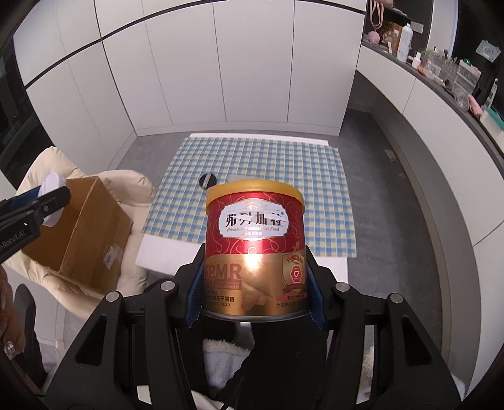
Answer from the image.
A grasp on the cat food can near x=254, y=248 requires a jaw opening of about 5 centimetres.
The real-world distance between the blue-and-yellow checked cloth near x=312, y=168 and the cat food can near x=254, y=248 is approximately 56 centimetres.
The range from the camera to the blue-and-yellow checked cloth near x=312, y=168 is 60 centimetres.
